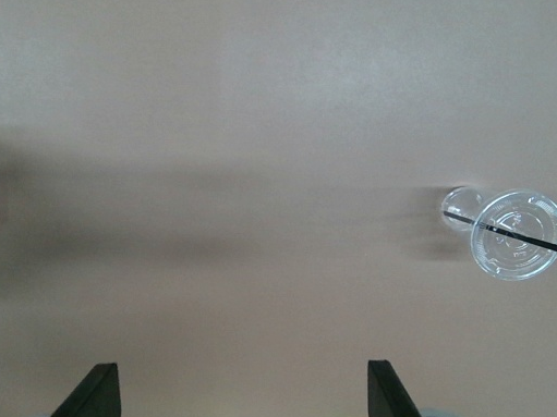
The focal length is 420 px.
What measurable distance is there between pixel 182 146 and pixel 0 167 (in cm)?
25.8

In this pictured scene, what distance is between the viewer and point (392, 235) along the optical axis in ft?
1.928

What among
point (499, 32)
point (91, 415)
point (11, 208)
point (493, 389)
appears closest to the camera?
point (91, 415)

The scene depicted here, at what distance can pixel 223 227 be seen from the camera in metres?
0.588

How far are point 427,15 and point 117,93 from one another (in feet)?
1.342

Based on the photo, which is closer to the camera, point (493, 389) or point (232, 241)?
point (232, 241)

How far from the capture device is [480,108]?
55.1 centimetres

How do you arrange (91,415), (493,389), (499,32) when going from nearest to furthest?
(91,415) < (499,32) < (493,389)

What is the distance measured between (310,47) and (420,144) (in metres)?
0.191

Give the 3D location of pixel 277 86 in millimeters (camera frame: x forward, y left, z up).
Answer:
(549, 2, 158)

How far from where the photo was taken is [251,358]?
630mm

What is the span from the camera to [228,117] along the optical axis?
557 mm

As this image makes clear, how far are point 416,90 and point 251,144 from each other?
0.740 ft

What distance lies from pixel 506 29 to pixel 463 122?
0.398 ft

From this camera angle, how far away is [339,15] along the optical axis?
20.87 inches

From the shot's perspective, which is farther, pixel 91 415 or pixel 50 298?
pixel 50 298

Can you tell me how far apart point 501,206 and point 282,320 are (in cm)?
33.2

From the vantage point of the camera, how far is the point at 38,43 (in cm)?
54.0

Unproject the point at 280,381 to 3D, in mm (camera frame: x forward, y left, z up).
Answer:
(638, -3, -265)

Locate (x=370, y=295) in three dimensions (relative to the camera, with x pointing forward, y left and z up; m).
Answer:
(0.607, -0.131, -0.126)

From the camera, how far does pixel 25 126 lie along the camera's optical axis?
1.847 feet

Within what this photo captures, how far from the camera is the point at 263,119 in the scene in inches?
21.95
